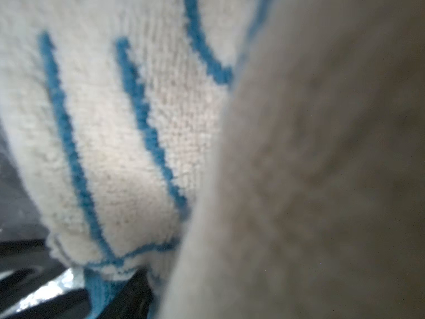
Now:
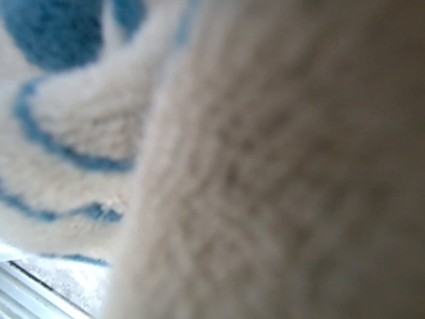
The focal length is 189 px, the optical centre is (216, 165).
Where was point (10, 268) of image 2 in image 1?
out of view
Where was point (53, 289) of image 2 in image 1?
out of view
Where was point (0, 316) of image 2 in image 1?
out of view
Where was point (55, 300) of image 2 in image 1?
out of view
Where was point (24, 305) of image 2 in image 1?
out of view
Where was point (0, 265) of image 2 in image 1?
out of view
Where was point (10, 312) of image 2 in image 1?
out of view
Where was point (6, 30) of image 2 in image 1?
out of view
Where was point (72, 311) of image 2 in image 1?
out of view
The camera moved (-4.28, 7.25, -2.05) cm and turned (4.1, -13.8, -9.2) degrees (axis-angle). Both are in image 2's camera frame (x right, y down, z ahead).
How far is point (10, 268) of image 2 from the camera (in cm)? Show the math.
In image 1: out of view, so can't triangulate
Depth ≈ 19.4 cm
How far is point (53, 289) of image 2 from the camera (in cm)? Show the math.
In image 1: out of view, so can't triangulate
Depth ≈ 18.3 cm
